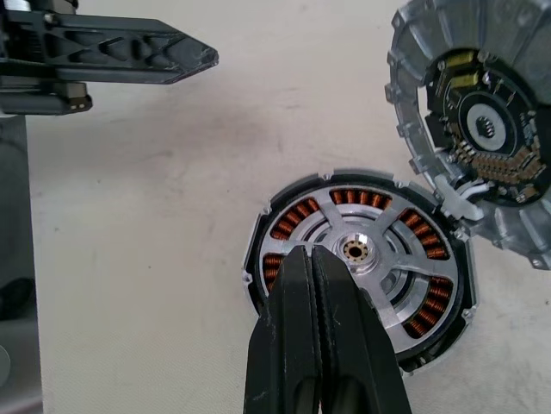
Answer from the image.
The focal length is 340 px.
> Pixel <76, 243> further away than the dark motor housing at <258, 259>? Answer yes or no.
Yes
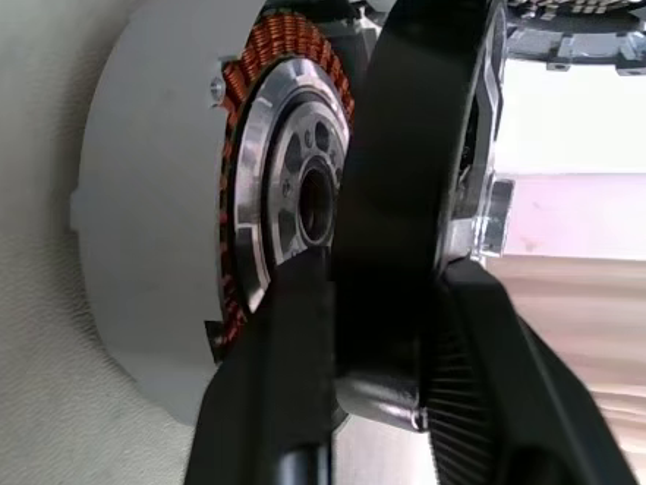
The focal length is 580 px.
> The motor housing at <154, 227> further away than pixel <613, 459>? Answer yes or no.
Yes
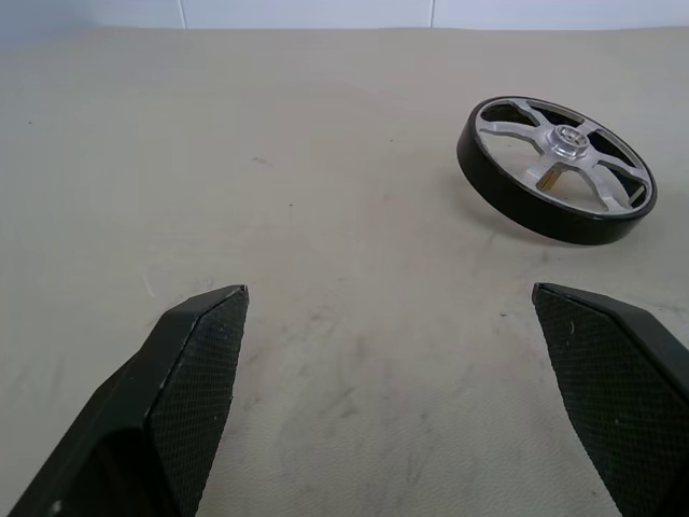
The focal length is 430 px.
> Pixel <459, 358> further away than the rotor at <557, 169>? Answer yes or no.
No
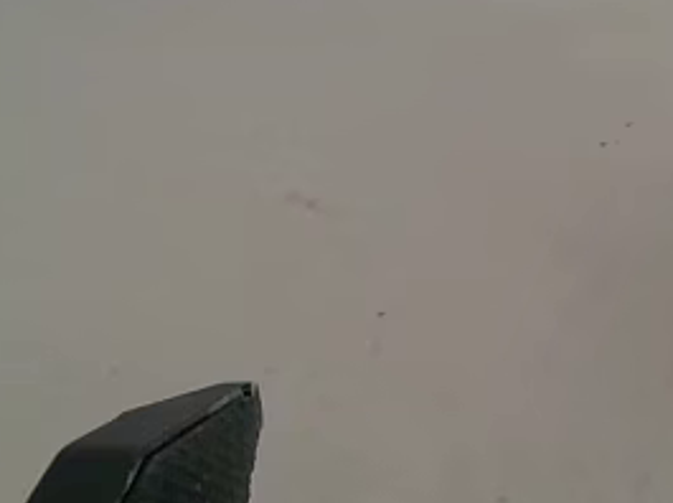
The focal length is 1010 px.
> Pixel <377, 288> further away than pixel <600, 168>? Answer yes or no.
No
